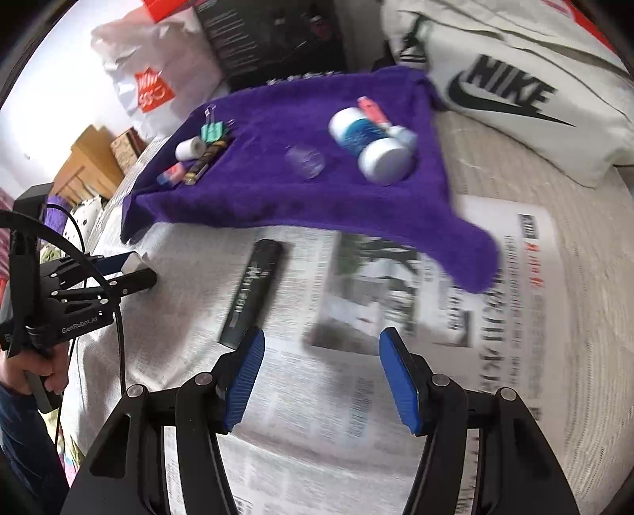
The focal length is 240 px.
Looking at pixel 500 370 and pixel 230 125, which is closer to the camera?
pixel 500 370

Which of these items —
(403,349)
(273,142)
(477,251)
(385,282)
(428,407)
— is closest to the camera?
(428,407)

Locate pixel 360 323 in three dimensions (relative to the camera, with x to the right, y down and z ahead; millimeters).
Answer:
(23, 32, 141)

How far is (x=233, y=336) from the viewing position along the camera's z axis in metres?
0.143

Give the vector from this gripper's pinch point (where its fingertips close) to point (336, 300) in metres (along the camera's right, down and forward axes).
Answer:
(0.008, -0.017, 0.021)

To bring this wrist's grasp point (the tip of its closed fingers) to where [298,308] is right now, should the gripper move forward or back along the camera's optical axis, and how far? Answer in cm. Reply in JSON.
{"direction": "forward", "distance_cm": 2.4}

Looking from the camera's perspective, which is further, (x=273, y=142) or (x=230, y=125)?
(x=230, y=125)

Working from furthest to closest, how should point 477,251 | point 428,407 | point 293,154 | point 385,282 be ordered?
point 293,154
point 385,282
point 477,251
point 428,407

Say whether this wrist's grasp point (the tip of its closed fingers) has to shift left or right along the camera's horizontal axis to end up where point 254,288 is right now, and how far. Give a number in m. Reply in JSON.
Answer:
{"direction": "left", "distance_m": 0.045}

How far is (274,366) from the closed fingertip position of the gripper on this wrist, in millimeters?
39

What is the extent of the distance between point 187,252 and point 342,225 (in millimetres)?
144

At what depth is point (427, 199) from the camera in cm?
12.2

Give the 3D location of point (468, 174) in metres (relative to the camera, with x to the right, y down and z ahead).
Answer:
(0.126, -0.081, 0.171)

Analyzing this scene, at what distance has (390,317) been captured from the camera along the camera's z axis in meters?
0.138

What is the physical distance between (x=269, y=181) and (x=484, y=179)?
0.191 m

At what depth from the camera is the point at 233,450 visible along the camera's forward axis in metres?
0.113

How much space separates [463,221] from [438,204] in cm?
1.8

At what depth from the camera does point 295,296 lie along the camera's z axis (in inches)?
6.22

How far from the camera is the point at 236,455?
11.1 cm

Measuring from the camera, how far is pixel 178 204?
0.190 meters

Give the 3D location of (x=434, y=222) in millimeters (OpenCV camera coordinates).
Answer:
(63, -26, 126)

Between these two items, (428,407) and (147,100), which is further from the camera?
(147,100)

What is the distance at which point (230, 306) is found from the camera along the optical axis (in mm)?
165

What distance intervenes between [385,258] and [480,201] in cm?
9.2

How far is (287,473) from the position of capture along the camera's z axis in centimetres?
10.1

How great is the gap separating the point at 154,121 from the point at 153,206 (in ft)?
0.879

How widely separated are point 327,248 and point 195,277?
11.3 centimetres
